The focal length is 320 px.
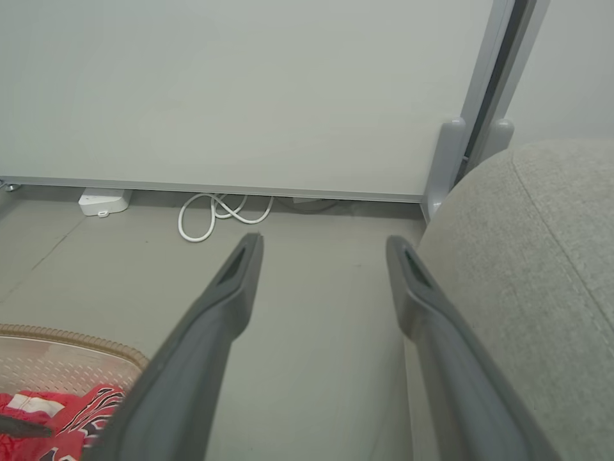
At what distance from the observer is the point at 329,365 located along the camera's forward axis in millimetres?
452

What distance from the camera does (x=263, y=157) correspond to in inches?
23.15

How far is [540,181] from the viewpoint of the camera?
0.196 metres

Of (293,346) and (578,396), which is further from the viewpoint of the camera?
(293,346)

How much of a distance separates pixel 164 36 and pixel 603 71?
65.5 cm

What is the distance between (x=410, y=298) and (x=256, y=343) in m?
0.443

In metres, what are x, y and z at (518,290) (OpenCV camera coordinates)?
(0.115, 0.033, 0.162)

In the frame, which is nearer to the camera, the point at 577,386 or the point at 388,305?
the point at 577,386

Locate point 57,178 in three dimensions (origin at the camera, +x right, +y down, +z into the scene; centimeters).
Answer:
(-52.5, -11.0, 67.6)

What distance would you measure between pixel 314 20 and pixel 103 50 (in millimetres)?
332

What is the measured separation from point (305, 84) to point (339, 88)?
0.055m

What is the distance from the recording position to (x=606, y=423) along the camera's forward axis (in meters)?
0.103

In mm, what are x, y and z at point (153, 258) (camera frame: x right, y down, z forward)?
(-292, 53, 611)

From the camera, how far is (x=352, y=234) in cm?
64.5

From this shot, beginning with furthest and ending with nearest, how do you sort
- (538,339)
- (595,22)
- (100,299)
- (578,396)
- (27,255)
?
(27,255) > (100,299) > (595,22) > (538,339) > (578,396)

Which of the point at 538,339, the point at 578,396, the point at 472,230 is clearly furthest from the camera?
the point at 472,230

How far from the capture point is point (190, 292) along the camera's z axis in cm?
55.1

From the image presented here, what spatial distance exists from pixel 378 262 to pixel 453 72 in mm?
340

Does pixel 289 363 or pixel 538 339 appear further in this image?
pixel 289 363

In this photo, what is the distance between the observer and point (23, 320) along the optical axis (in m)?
0.516

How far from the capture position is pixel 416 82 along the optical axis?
46.6cm

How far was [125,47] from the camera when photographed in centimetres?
48.1

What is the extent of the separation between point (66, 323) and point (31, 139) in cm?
37.2
